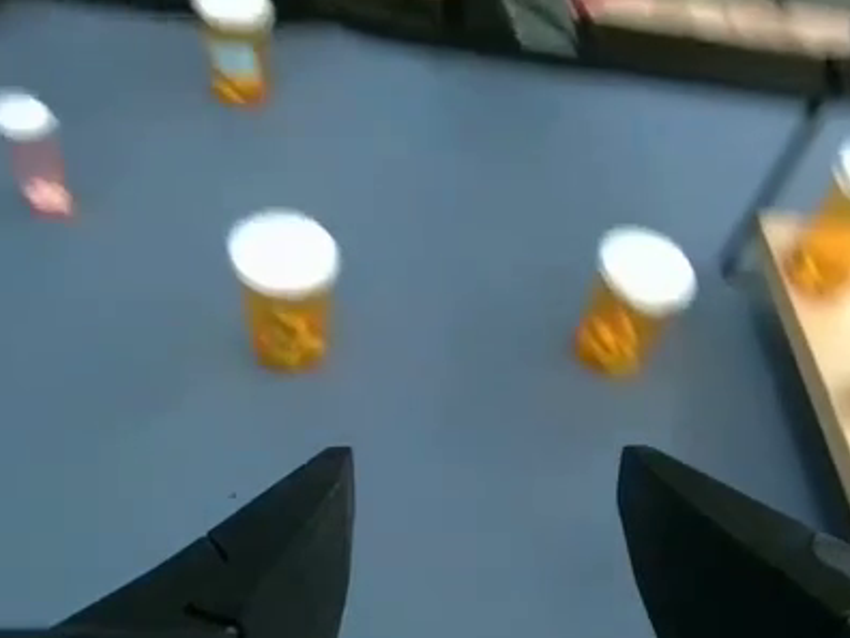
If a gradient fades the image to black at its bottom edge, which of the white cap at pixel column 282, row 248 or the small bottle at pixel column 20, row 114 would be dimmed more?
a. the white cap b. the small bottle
a
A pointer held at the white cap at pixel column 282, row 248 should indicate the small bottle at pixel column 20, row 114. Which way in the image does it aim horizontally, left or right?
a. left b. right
a
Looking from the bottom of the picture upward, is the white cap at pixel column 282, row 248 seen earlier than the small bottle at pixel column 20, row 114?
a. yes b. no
a
